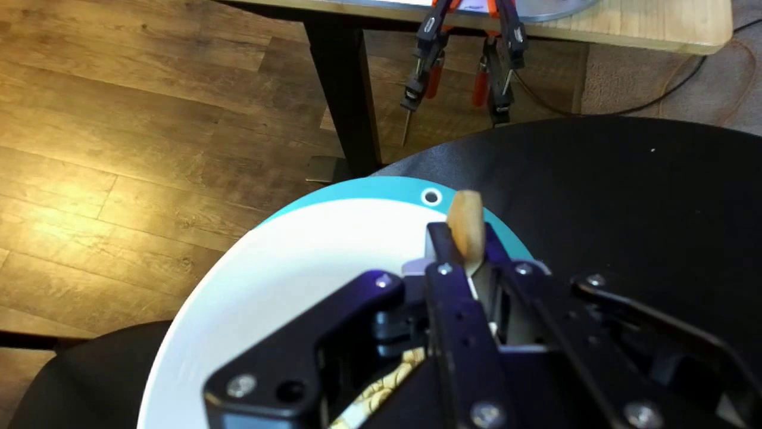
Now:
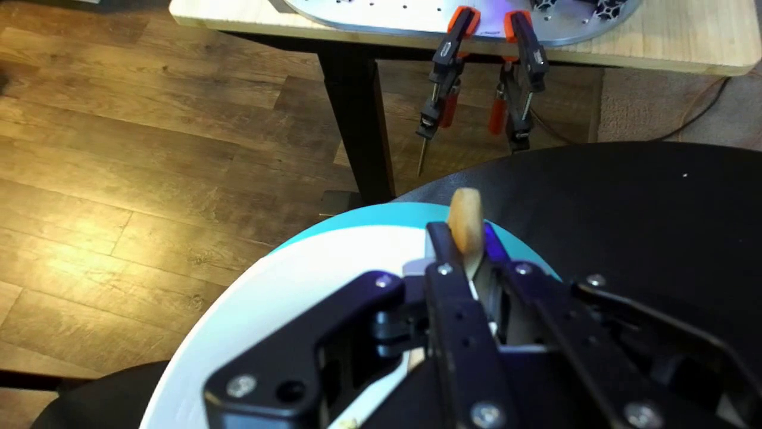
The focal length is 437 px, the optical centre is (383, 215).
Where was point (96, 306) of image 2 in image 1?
[85, 269]
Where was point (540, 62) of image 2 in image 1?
[520, 40]
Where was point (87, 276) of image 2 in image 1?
[74, 239]
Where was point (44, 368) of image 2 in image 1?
[37, 329]
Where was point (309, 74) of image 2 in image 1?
[294, 36]
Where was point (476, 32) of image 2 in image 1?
[460, 6]
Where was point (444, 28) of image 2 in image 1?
[428, 3]
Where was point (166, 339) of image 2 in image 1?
[157, 301]
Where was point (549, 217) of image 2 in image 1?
[524, 189]
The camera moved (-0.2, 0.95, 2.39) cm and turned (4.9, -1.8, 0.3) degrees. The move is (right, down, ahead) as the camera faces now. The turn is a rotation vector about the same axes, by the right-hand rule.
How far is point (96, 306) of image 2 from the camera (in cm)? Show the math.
Match in image 1: (85, 269)
Lens distortion: small
Corrected for the turn = (85, 269) rotated by (-4.9, 1.8, -0.3) degrees = (101, 307)
Parallax in x = 101 − 96 = 5 px, too small to triangulate
Depth ≈ 124.7 cm
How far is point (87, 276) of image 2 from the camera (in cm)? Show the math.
Match in image 1: (74, 239)
Lens distortion: small
Corrected for the turn = (74, 239) rotated by (-4.9, 1.8, -0.3) degrees = (92, 277)
Parallax in x = 92 − 87 = 5 px, too small to triangulate
Depth ≈ 128.4 cm
